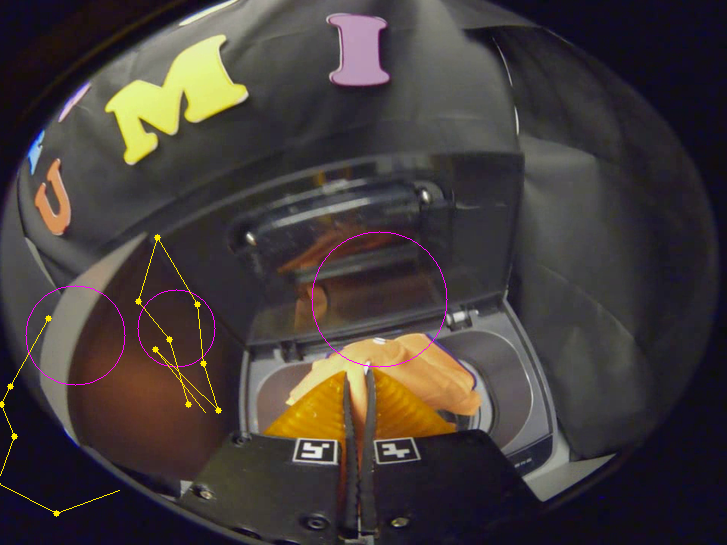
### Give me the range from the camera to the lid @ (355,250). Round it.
Roughly 23 cm.

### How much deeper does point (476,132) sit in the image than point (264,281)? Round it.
Something like 20 cm.

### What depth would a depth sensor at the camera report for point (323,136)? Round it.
Close to 47 cm.

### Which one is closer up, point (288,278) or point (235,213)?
That would be point (235,213).

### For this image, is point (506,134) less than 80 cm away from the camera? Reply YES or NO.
YES

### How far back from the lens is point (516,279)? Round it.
Estimated at 64 cm.

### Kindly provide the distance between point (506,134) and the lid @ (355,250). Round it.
About 56 cm.

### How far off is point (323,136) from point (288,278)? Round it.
Straight line: 43 cm.

